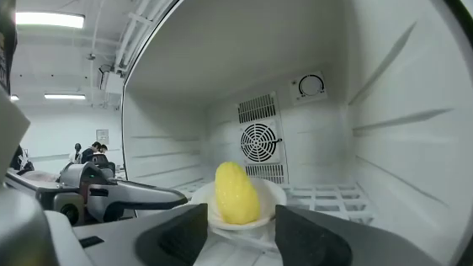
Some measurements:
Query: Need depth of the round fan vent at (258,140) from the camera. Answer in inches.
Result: 10.6 in
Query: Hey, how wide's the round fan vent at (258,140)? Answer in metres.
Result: 0.082 m
